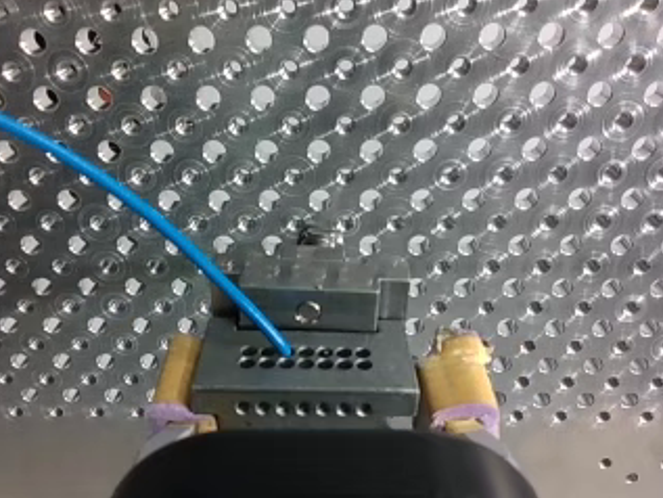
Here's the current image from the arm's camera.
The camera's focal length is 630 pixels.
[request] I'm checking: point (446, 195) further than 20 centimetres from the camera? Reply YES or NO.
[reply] YES.
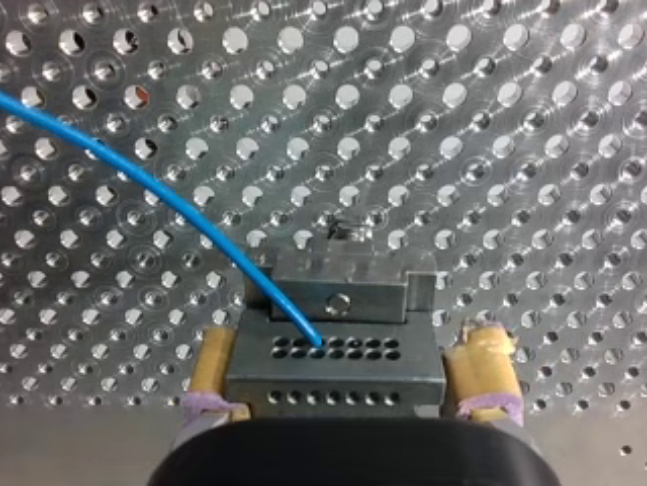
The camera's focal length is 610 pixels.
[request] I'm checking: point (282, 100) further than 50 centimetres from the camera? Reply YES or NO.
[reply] NO.
